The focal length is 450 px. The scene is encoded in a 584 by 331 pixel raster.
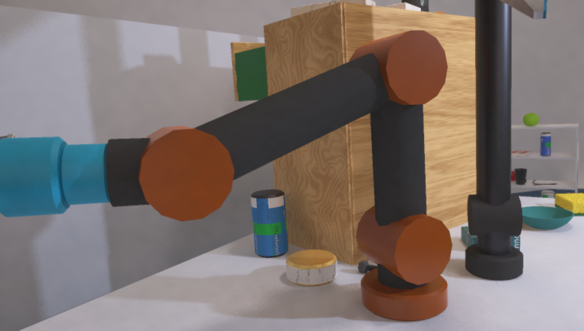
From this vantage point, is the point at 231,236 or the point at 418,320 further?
the point at 231,236

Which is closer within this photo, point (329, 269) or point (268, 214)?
point (329, 269)

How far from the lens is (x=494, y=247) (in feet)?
2.32

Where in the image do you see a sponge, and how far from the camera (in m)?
(571, 203), 1.013 m

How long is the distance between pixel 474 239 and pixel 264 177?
784 millimetres

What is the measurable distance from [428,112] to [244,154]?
541 millimetres

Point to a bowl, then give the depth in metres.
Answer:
(546, 214), 0.985 metres

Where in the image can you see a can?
(311, 267)

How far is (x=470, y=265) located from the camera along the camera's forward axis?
0.72 metres

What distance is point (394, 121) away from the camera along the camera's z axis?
1.887 ft

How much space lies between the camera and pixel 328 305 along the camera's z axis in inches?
25.59

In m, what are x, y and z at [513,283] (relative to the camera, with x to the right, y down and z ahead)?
(0.335, 0.179, 0.684)

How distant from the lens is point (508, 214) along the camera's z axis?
68.8 cm

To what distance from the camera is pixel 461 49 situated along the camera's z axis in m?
0.96

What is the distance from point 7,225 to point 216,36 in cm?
71.9

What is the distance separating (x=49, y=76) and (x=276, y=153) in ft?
2.12

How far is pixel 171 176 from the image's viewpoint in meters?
0.43

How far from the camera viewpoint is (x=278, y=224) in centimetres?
86.0

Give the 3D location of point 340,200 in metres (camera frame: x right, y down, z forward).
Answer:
(0.086, 0.062, 0.803)

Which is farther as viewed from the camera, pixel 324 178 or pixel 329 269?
pixel 324 178
